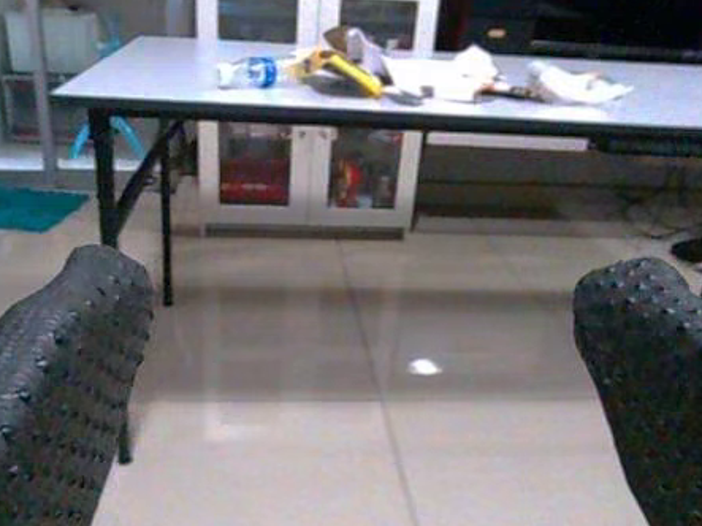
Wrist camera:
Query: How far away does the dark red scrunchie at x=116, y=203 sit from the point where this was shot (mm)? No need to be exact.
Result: No dark red scrunchie in view, so I can't say.
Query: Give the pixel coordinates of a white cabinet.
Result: x=311, y=151
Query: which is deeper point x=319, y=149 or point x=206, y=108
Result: Point x=319, y=149 sits farther back.
